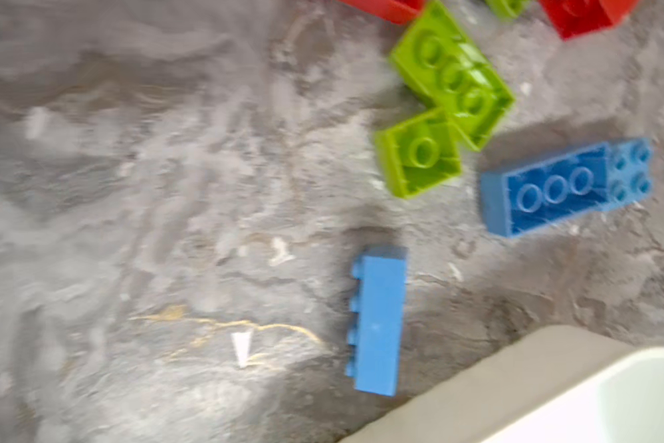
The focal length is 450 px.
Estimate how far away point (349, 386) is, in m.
0.251
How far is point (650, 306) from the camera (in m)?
0.296
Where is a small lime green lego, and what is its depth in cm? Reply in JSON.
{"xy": [437, 59], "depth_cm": 21.4}
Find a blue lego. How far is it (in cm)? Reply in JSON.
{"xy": [379, 267], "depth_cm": 20.6}
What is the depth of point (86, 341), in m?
0.211
